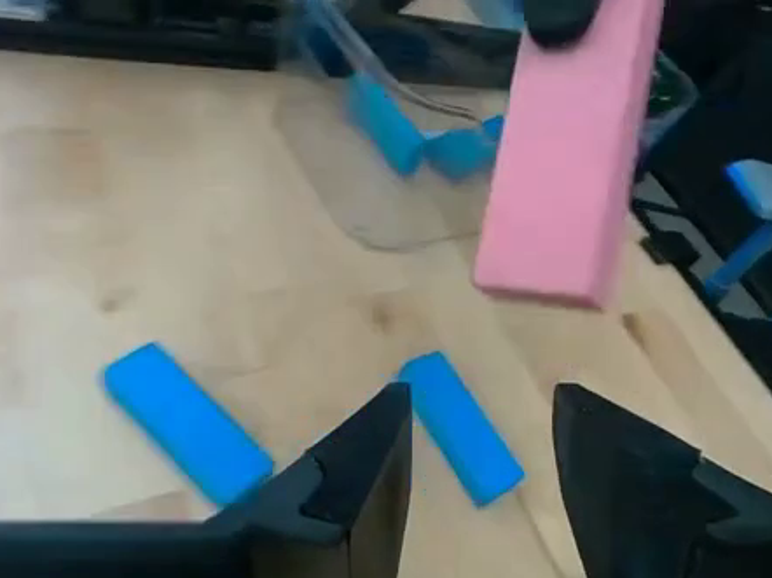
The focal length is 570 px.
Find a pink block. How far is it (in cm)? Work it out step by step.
Position in the image: (556, 212)
Edges: (505, 131), (634, 157)
Size in the image = √((634 − 505)² + (157 − 131)²) = 132 px
Actual size ≈ 2.5 cm
Depth = focal length × actual size / size in the image = 570 × 2.5 / 132 = 10.8 cm
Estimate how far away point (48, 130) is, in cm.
29.9
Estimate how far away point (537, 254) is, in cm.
10.5
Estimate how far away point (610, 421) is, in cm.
8.7
